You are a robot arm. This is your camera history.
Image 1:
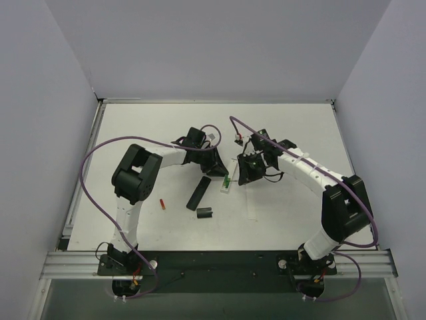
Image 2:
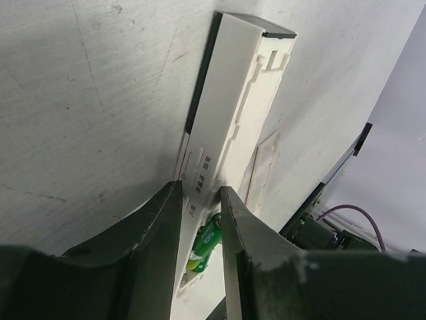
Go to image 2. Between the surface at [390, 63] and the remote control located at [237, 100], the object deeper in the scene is the surface at [390, 63].
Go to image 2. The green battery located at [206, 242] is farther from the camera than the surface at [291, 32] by 4.4cm.
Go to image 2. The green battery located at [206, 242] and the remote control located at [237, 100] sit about 8.4cm from each other.
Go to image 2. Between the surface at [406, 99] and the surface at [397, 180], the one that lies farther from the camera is the surface at [397, 180].
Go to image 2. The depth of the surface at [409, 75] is 58.5cm.
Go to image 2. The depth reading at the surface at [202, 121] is 13.8cm.
